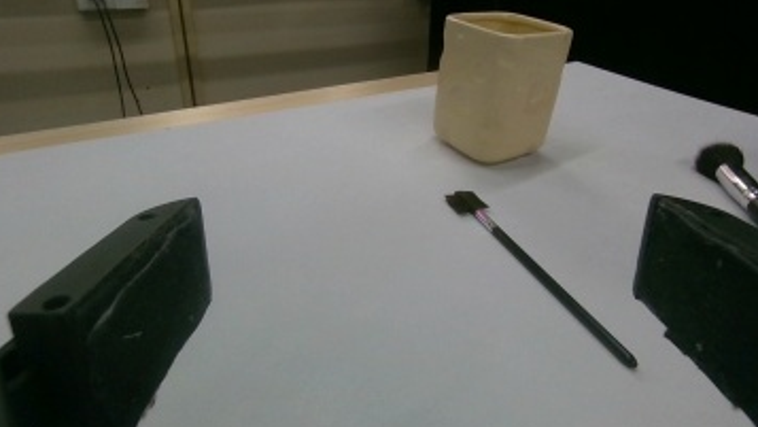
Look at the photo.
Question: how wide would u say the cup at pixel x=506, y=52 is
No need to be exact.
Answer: 10 cm wide.

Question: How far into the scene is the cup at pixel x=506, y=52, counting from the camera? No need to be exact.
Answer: Somewhere near 34 cm.

